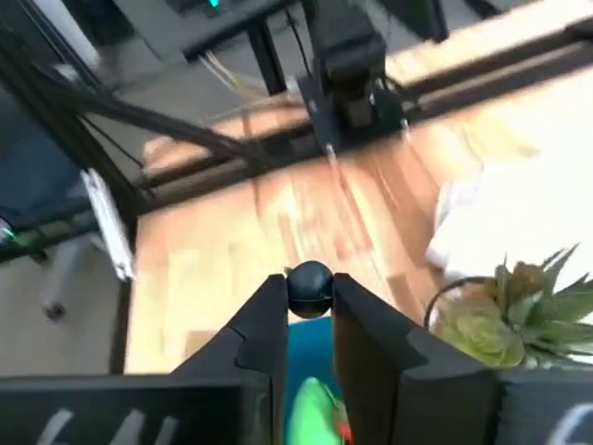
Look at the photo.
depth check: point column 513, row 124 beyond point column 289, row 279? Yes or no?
Yes.
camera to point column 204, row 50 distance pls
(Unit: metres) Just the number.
0.856
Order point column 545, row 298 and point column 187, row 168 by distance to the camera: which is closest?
point column 545, row 298
